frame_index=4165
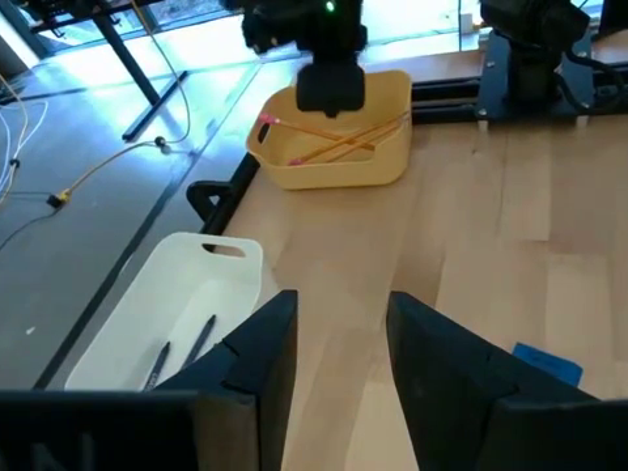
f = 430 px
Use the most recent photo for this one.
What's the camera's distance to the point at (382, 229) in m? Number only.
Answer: 0.487
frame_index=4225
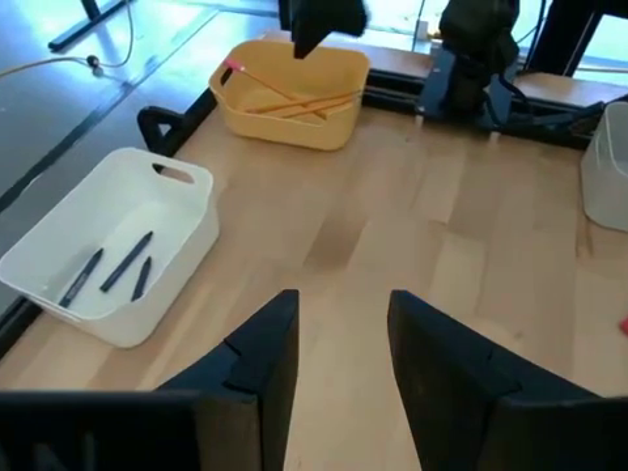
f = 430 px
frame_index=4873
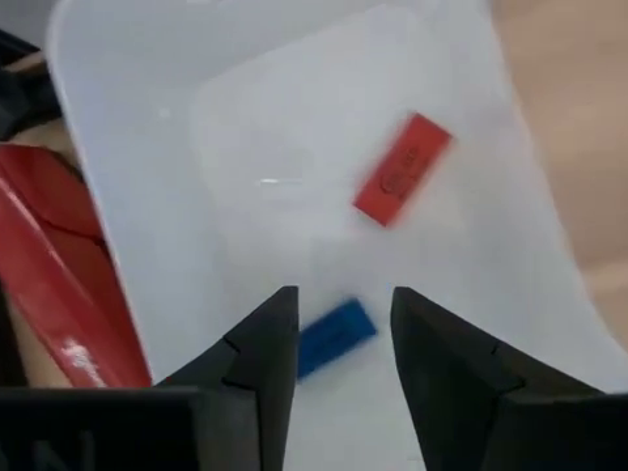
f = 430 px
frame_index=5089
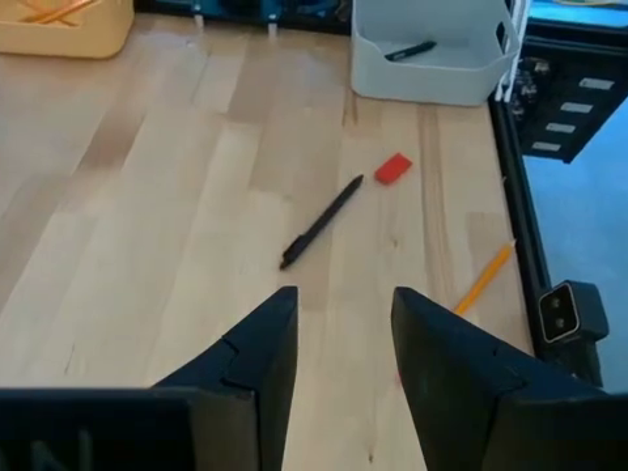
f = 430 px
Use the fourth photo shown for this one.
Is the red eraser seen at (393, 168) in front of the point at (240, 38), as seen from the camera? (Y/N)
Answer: Y
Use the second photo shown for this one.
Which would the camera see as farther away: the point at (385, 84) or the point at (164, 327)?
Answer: point at (385, 84)
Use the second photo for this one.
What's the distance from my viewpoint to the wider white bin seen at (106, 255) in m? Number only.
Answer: 0.486
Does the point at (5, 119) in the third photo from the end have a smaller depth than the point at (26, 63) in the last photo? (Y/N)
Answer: N
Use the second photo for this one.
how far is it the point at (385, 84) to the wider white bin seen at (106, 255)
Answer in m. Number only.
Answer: 0.476
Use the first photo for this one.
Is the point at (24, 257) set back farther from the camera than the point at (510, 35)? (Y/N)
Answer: Y
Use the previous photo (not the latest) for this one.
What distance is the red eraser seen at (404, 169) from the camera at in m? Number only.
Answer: 0.184
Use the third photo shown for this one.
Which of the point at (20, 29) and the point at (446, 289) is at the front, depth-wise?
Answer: point at (446, 289)
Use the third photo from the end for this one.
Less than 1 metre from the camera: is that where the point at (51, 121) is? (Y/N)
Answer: N
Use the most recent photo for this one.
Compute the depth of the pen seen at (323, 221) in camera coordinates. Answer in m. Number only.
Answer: 0.436
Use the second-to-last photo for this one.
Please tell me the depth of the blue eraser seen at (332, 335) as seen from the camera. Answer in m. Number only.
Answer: 0.192
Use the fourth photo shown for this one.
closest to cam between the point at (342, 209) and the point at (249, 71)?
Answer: point at (342, 209)
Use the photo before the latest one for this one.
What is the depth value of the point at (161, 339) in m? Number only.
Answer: 0.139
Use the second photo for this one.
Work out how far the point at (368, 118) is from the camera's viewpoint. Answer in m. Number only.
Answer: 0.635
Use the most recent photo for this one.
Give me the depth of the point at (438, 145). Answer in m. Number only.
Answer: 0.514
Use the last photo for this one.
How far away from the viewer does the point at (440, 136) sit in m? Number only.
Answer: 0.523
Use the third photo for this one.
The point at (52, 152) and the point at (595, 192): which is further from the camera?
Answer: point at (52, 152)
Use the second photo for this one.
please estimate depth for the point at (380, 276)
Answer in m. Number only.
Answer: 0.466
